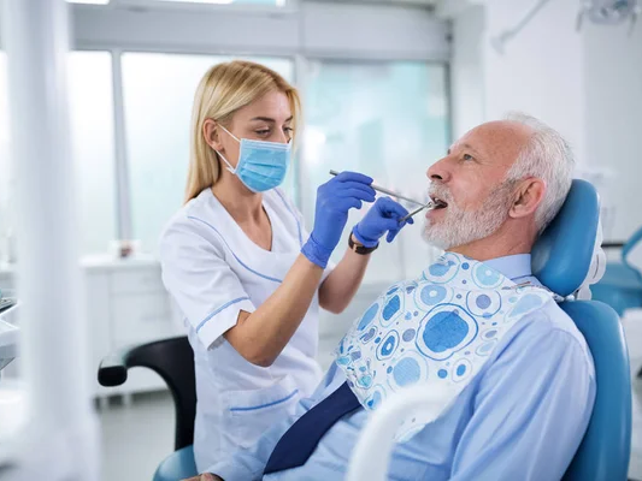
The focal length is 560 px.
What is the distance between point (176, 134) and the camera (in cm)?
366

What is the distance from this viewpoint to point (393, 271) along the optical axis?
13.4 ft

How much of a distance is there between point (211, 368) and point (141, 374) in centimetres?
201

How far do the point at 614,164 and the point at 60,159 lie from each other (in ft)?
14.9

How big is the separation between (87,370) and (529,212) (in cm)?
99

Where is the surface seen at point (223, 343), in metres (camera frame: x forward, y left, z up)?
(1.27, 0.22, -0.23)

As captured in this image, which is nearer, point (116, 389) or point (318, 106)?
point (116, 389)

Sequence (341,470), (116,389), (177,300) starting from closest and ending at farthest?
1. (341,470)
2. (177,300)
3. (116,389)

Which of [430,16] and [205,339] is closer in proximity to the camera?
[205,339]

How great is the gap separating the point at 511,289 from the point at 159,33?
123 inches

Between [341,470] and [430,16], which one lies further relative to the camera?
[430,16]

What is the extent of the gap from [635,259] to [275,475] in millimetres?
2129

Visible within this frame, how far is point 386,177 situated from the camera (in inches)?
162

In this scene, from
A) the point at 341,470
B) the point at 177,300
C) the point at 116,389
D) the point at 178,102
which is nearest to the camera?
the point at 341,470

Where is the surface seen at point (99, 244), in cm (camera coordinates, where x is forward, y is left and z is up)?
(358, 142, -3)

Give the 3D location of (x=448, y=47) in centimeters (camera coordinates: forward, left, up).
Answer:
(415, -94, 142)

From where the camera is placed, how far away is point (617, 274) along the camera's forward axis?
2758mm

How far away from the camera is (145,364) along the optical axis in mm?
1346

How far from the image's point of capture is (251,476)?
1123 millimetres

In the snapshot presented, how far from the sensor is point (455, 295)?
1.14m

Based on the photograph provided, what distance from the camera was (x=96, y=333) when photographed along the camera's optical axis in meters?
3.00

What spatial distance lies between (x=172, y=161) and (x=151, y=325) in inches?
44.7

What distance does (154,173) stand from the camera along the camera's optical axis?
143 inches
